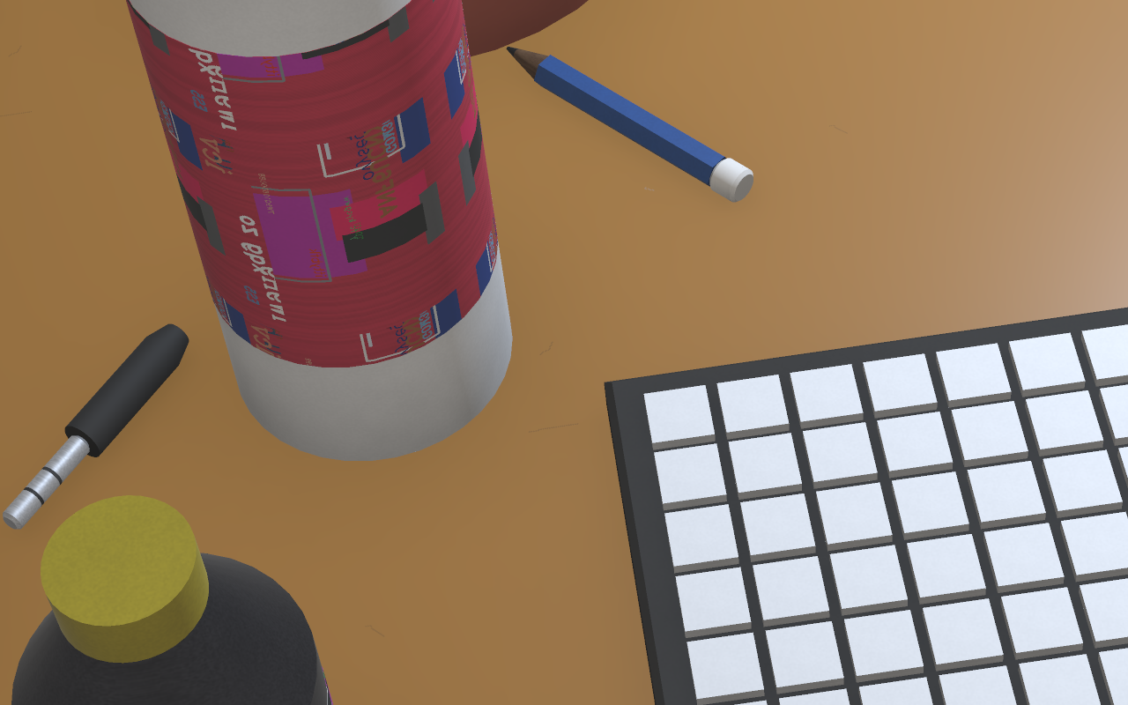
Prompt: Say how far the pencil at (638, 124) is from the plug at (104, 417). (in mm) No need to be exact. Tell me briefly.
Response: 172 mm or so.

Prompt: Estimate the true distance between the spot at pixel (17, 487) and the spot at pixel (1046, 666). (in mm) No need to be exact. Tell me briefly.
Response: They're about 272 mm apart.

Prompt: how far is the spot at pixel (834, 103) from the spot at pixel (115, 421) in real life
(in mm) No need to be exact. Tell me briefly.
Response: They're about 225 mm apart.

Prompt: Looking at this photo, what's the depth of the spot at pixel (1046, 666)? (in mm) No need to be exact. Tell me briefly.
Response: 618 mm, roughly.

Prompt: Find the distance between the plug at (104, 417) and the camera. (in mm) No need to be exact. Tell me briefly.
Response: 695 mm, roughly.

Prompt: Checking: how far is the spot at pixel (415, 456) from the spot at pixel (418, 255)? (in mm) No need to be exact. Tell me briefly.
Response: About 74 mm.

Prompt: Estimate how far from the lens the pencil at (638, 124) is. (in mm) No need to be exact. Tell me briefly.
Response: That's 747 mm.

